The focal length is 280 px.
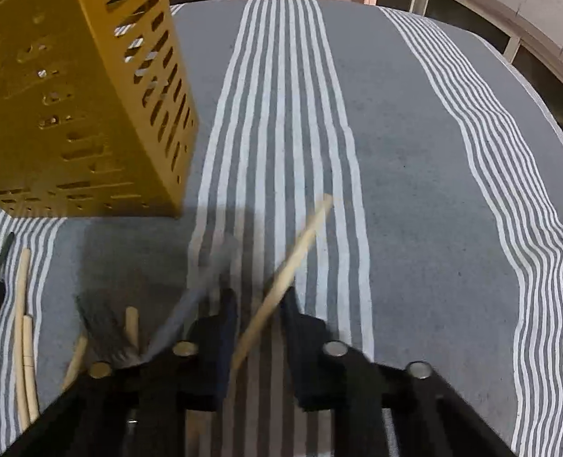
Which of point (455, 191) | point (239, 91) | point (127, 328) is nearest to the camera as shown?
point (127, 328)

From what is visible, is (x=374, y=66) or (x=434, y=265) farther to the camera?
(x=374, y=66)

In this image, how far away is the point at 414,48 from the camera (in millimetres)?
221

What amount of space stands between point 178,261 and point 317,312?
66mm

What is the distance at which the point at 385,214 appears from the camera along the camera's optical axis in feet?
0.438

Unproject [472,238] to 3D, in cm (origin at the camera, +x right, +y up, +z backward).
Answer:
(10.4, -0.6, -12.7)

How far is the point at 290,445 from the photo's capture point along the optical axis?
87 mm

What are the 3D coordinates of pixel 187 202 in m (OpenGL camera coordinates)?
(-0.047, 0.013, -0.136)

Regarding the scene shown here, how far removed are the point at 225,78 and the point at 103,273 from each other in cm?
15.6

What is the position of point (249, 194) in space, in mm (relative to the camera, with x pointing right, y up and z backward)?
(-16, 17, -138)

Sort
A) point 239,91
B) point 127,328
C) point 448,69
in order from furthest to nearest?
point 448,69, point 239,91, point 127,328

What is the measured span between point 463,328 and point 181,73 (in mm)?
185

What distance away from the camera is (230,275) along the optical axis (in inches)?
4.70

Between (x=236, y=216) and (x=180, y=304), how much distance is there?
4.8 centimetres

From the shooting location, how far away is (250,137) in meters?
0.156

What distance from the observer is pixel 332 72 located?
0.189 meters

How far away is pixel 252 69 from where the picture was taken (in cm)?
18.9

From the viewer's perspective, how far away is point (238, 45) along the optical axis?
0.209 m

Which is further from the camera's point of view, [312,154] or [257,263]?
[312,154]

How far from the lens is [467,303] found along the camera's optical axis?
0.112 meters

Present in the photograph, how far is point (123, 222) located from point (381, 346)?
0.137m

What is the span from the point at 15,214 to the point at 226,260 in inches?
6.20

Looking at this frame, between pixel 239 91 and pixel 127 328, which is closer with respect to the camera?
pixel 127 328
